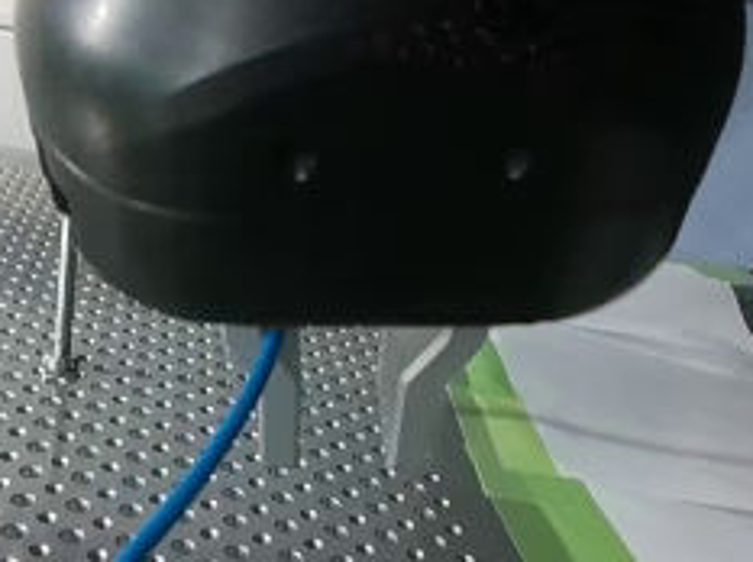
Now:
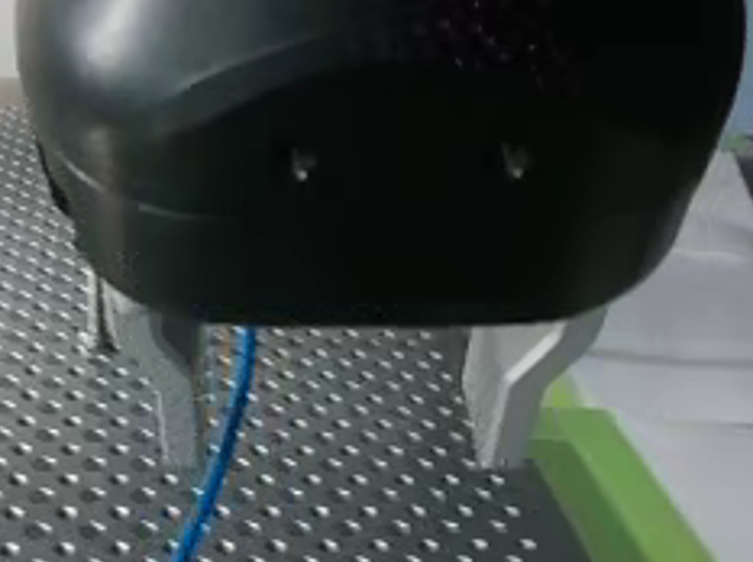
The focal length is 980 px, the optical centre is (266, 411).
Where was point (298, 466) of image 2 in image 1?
[246, 495]
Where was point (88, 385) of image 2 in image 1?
[41, 403]
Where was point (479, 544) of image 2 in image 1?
out of view
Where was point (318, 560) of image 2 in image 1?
out of view
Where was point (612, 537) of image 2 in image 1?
out of view
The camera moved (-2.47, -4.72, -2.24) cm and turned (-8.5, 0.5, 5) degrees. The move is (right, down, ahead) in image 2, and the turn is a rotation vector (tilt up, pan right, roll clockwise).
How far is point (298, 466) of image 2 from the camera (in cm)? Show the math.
Match in image 1: (246, 495)
Lens distortion: small
Without the rotation = (246, 495) rotated by (8.5, -0.5, -5) degrees = (239, 351)
Parallax in y = 351 - 466 = -115 px
Pixels from centre = 351 - 411 = -60 px
Depth = (focal length * move down - pixels from centre * move ahead) / parallax = (980 * (-4.72) - (-60) * (-2.24)) / (-115) = (-4625.6 - 134.4) / (-115) = -4760 / (-115) = 41.4 cm
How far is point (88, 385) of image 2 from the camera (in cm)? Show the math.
Match in image 1: (41, 403)
Lens distortion: small
Without the rotation = (41, 403) rotated by (8.5, -0.5, -5) degrees = (23, 277)
Parallax in y = 277 - 385 = -108 px
Pixels from centre = 277 - 411 = -134 px
Depth = (focal length * move down - pixels from centre * move ahead) / parallax = (980 * (-4.72) - (-134) * (-2.24)) / (-108) = (-4625.6 - 300.16) / (-108) = -4925.76 / (-108) = 45.6 cm
